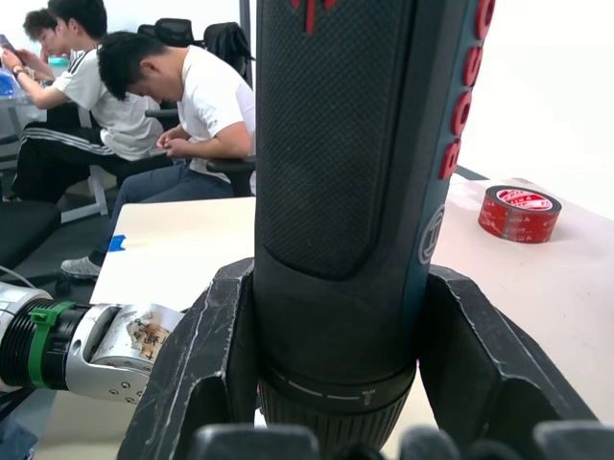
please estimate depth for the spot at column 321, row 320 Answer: 6.6 centimeters
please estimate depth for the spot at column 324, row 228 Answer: 6.0 centimeters
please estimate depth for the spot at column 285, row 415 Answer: 8.1 centimeters
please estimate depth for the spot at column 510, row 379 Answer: 5.6 centimeters
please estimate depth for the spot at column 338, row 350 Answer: 6.9 centimeters
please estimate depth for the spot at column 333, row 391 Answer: 7.3 centimeters
